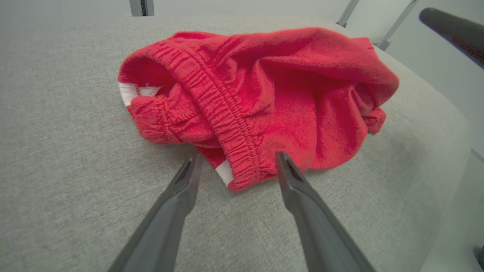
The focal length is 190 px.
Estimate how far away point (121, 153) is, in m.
0.134
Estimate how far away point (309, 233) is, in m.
0.065
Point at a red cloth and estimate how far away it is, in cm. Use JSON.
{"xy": [251, 95], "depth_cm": 11.2}
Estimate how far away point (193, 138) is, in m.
0.109
